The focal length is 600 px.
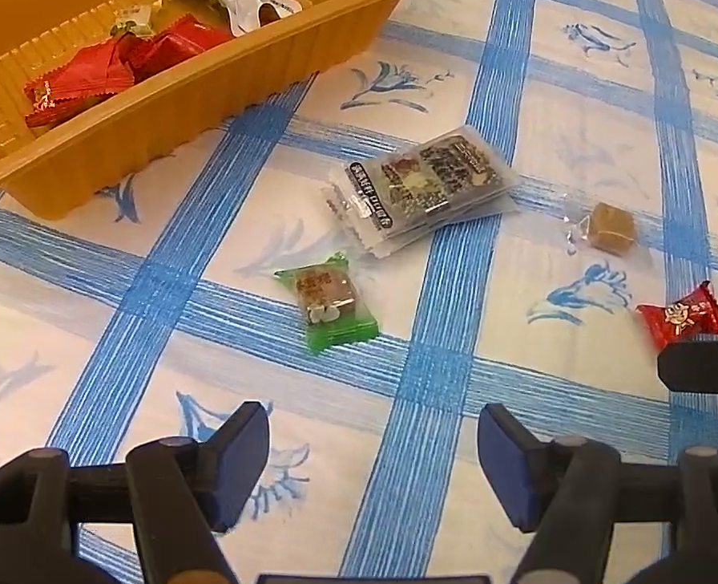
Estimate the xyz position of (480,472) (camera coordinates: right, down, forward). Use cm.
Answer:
(4.4, 6.6, 20.9)

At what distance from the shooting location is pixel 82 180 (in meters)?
0.24

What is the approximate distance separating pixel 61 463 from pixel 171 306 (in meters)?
0.15

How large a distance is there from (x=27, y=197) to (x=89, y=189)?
33 millimetres

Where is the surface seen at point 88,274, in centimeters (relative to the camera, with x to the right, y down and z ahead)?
(-11.7, -0.7, 24.0)

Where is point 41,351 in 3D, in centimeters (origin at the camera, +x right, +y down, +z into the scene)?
(-12.9, 2.5, 21.9)

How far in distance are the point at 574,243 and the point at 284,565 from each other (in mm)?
192

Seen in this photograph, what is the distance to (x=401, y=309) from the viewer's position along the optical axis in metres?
0.24

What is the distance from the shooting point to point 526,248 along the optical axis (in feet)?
0.88

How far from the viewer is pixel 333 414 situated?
0.715 feet

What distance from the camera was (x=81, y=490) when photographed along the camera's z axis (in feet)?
0.28

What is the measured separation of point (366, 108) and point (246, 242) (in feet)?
0.35

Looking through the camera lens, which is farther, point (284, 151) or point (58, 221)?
point (284, 151)

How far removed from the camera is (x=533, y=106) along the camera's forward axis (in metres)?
0.33

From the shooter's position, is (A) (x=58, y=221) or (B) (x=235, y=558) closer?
(B) (x=235, y=558)

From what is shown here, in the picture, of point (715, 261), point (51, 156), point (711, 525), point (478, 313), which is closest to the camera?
point (711, 525)

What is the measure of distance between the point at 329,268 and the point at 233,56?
3.77 inches

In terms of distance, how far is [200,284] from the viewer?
0.24 metres

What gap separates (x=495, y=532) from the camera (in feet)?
0.65

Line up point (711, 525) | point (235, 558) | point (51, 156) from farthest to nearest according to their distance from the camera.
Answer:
point (51, 156) > point (235, 558) > point (711, 525)

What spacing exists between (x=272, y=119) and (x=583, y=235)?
0.17 m

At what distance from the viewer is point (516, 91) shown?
33.1 cm

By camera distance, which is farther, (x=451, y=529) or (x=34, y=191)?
(x=34, y=191)
